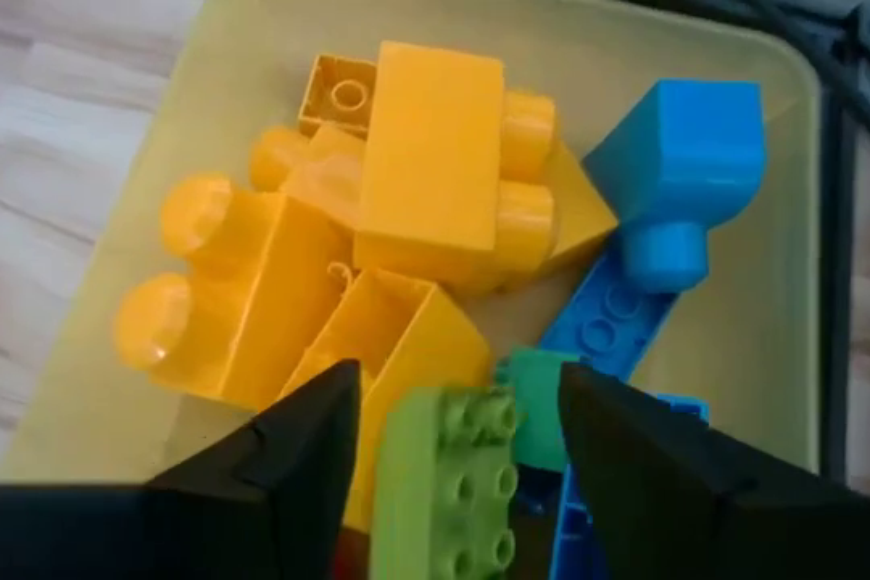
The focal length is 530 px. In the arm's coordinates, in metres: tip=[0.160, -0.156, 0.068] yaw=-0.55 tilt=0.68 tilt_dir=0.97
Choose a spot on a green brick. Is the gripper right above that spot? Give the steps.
Green brick: pixel (445, 468)
Where the gripper would land: (453, 395)
Error right in the image ≈ -0.002 m
Error up in the image ≈ -0.016 m
Image right, in the arm's axes = (cos(yaw), sin(yaw)) = (cos(-0.55), sin(-0.55)) = (0.853, -0.523)
Image up, in the arm's axes = (-sin(yaw), cos(yaw)) = (0.523, 0.853)
Move = error right * image right + error up * image up = -0.002 * (0.853, -0.523) + (-0.016) * (0.523, 0.853) = (-0.010, -0.013) m
New position = tip + move = (0.160, -0.156) + (-0.010, -0.013) = (0.150, -0.169) m
Length of the move = sqrt((-0.010)^2 + (-0.013)^2) = 0.016 m
Lined up (within 0.02 m)? 0.016 < 0.02, so yes
